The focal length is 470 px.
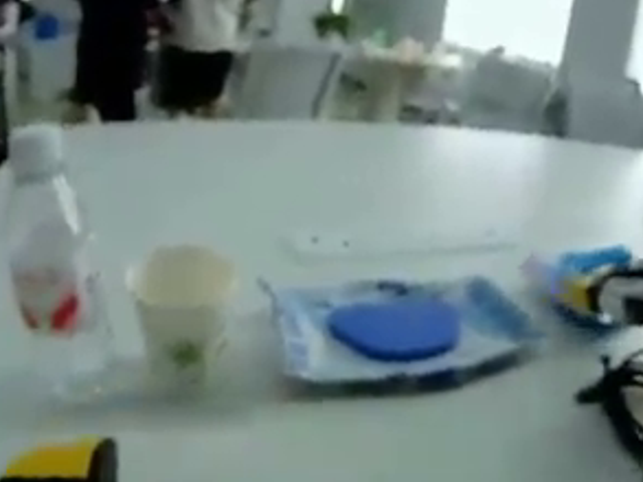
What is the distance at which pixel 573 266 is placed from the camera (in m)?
0.40

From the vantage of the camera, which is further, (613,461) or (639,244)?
(639,244)

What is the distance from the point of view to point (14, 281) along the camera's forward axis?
0.729 ft

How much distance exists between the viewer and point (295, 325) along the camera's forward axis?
0.33m

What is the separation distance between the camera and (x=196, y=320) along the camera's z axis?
0.26 meters

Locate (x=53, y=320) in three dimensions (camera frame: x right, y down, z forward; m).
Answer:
(-0.155, 0.044, 0.232)

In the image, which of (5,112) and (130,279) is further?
(5,112)

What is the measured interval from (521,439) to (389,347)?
11.7cm

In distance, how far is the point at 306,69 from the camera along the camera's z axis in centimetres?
161.7

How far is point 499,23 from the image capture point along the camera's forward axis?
349.4 cm

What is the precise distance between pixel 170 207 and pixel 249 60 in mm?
1026

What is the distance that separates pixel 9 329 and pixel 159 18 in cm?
242.4

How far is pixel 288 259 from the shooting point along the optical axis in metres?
0.46

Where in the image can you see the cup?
[183, 307]

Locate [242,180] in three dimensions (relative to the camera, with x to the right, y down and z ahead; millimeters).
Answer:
(-113, -85, 650)

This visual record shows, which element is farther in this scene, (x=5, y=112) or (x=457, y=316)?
(x=5, y=112)

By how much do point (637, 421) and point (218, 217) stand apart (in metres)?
0.47

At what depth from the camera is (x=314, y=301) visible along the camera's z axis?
1.250 feet
